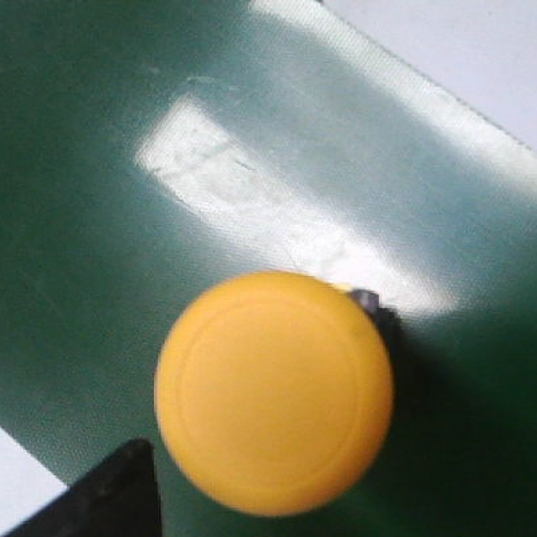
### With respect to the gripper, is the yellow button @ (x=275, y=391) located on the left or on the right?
Left

